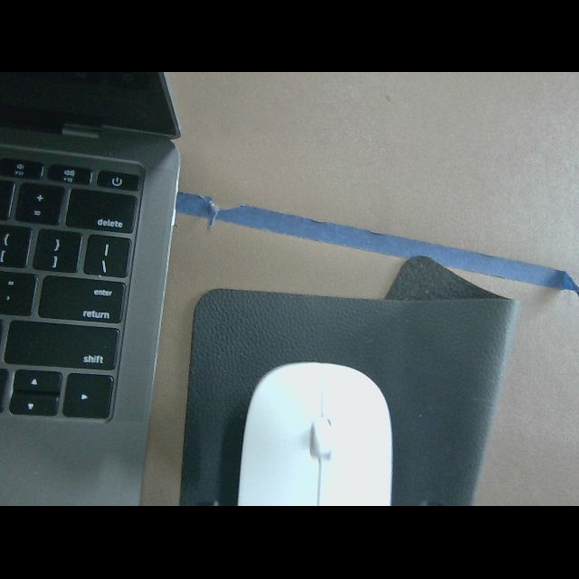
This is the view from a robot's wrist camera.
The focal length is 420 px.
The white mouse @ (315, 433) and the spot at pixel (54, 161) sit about 151 millimetres from each other.
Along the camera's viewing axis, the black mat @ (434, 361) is 192 millimetres out.
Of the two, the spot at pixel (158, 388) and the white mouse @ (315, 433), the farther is the spot at pixel (158, 388).
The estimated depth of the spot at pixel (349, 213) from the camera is 200 millimetres.
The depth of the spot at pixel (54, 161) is 174 millimetres.
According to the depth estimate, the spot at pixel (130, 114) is 163 millimetres from the camera.
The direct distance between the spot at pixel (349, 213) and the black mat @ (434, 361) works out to 79 millimetres.
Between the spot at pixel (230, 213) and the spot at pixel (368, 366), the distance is 93 millimetres.
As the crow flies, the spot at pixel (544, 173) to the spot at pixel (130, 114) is 204 millimetres.
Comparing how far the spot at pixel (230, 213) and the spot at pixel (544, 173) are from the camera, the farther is the spot at pixel (544, 173).
